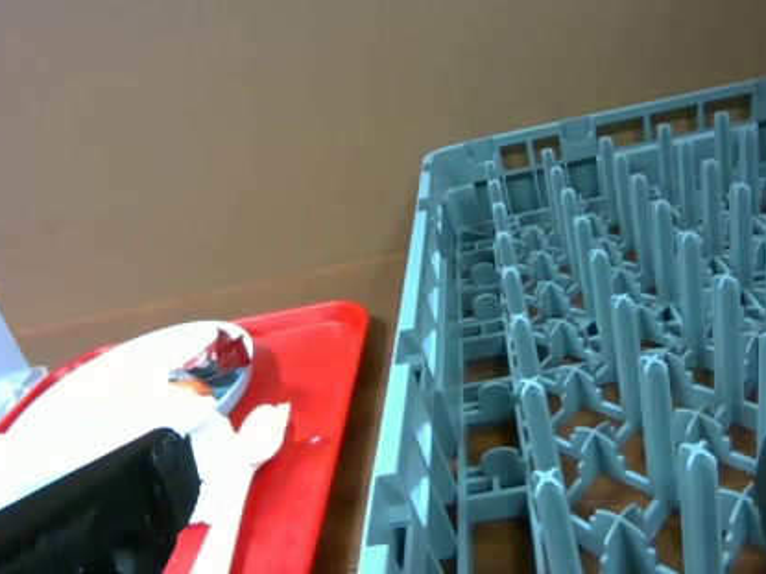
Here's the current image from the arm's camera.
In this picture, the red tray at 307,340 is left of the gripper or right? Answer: Left
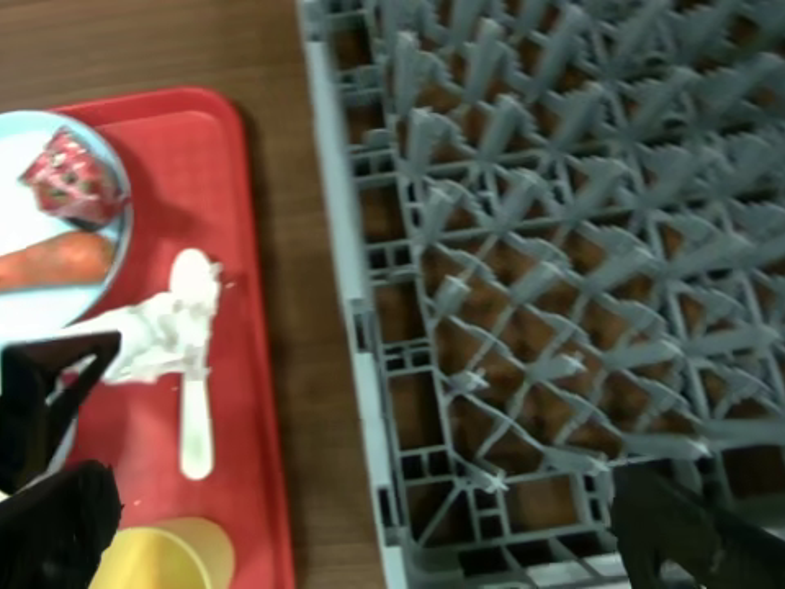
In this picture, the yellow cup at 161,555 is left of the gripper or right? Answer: Left
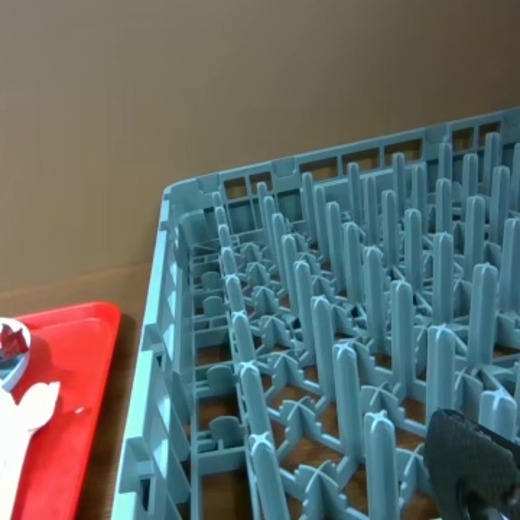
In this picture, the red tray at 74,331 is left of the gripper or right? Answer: Left
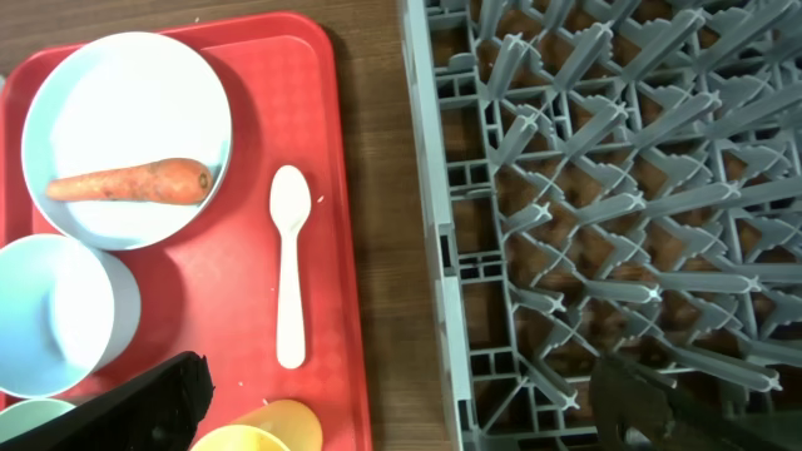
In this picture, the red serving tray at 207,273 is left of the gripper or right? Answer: Left
